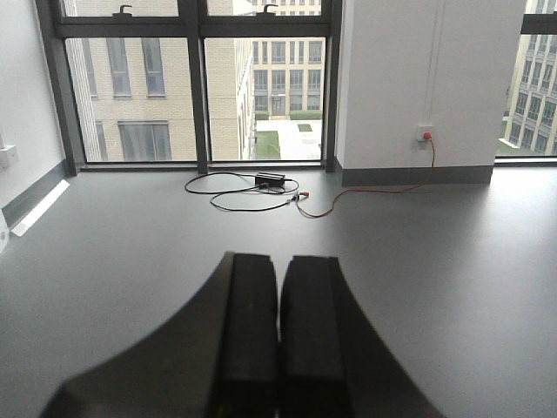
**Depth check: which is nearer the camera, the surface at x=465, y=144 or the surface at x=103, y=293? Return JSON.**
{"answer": "surface at x=103, y=293"}

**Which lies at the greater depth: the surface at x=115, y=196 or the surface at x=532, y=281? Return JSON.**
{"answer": "surface at x=115, y=196"}

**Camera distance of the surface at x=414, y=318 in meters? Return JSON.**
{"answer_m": 1.45}

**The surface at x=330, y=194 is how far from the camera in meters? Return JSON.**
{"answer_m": 2.39}

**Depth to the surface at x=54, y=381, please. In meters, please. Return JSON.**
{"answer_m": 1.21}

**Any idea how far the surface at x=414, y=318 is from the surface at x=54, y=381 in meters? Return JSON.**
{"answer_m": 1.12}

